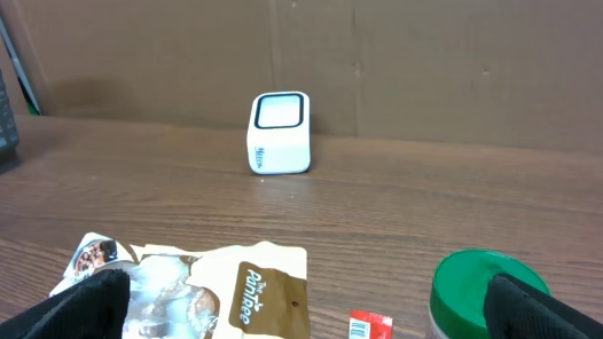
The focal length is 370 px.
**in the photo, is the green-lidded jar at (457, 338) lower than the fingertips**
yes

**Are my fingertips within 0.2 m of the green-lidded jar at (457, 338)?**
yes

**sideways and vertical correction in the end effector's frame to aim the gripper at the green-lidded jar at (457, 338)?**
0.079 m to the right; 0.099 m down

